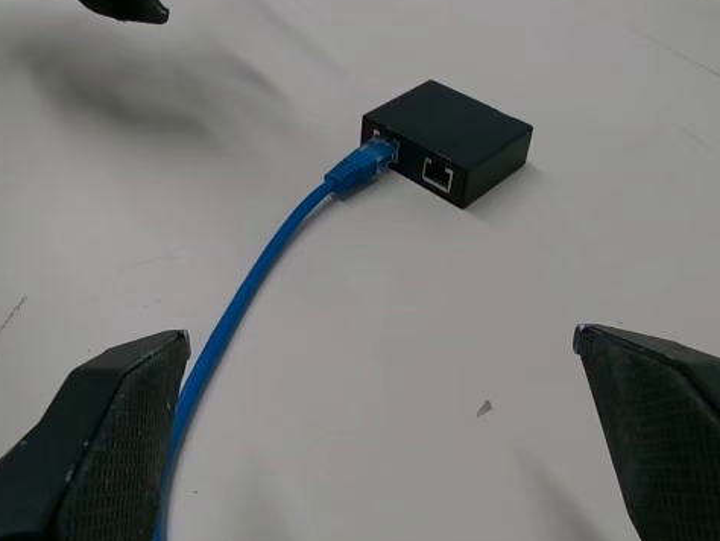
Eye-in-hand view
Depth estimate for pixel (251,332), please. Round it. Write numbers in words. Nineteen centimetres
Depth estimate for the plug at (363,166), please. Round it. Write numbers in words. Twenty-three centimetres
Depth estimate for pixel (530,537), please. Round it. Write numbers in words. Fifteen centimetres
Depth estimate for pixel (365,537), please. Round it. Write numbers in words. Fifteen centimetres
